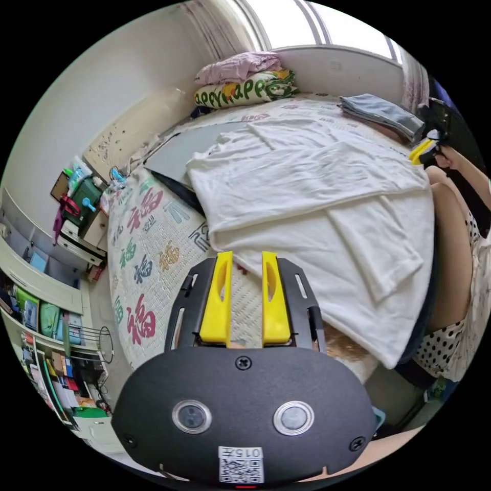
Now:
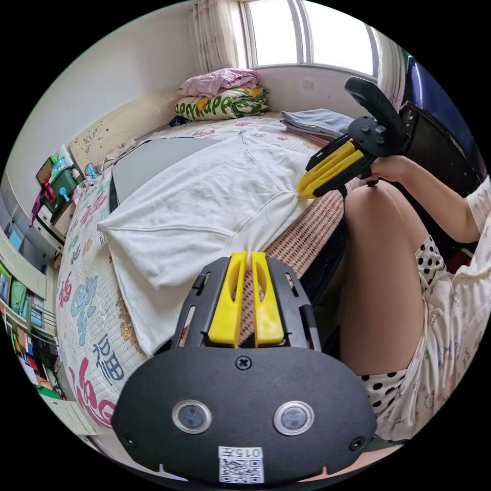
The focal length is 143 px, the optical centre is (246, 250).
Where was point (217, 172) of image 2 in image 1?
[350, 163]
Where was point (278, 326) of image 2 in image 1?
moved
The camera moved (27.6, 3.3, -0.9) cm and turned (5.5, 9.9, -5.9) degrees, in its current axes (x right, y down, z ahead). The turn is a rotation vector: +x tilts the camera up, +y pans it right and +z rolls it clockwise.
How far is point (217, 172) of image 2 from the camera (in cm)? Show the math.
Same point in image 1: (350, 163)
Lens distortion: too large to triangulate
Depth by eye ≈ 30.5 cm
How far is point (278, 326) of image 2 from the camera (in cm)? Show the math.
Same point in image 1: it moved, so can't triangulate
Depth by eye ≈ 6.5 cm
